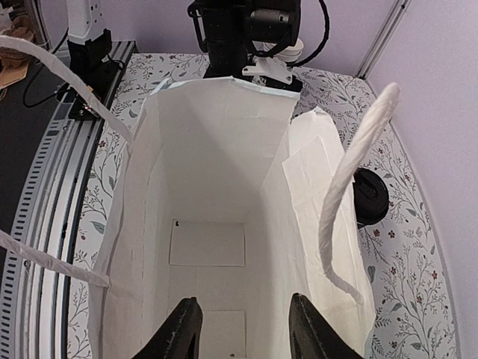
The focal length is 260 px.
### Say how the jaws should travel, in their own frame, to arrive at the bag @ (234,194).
7 mm left, 64 mm down, 211 mm forward.

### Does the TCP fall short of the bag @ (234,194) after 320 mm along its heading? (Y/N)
N.

